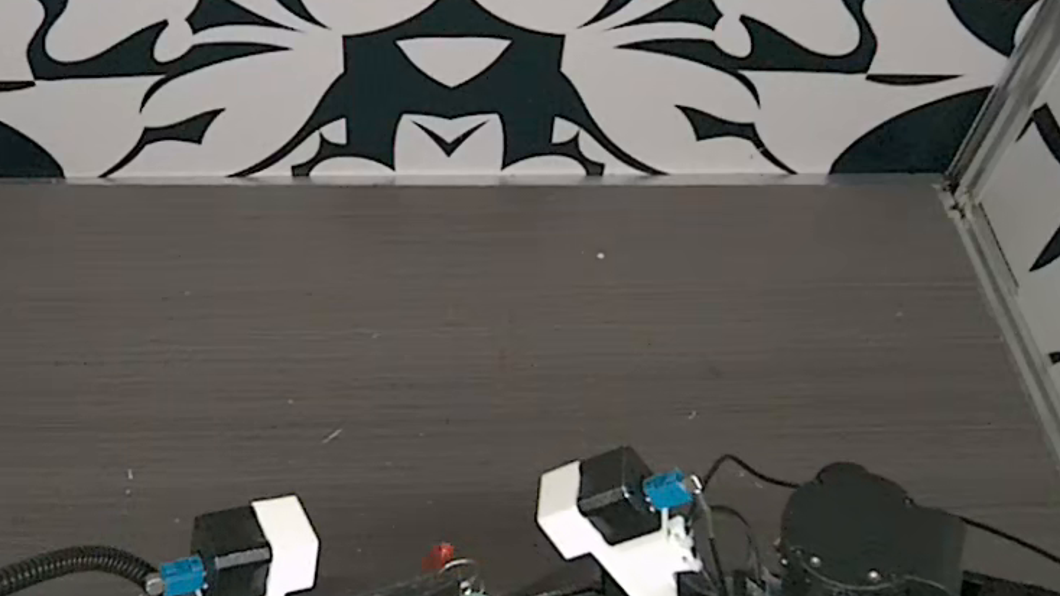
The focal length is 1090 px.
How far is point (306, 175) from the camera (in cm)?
127.1
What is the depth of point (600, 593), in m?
0.53
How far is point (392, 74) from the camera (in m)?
1.17
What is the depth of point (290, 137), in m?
1.23
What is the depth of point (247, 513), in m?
0.46
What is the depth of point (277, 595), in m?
0.46
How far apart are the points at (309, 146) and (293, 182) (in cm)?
5.3
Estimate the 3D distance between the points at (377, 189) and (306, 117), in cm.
12.4
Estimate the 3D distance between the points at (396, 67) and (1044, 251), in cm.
70.5
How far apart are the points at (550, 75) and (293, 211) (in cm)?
33.0
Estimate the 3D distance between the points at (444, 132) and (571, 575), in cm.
76.5
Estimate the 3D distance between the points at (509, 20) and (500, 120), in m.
0.13
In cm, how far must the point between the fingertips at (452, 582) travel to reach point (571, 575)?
5.8
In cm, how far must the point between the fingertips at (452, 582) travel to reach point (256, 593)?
12.0
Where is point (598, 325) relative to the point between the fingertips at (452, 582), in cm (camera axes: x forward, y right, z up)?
59.2, 17.7, 11.0
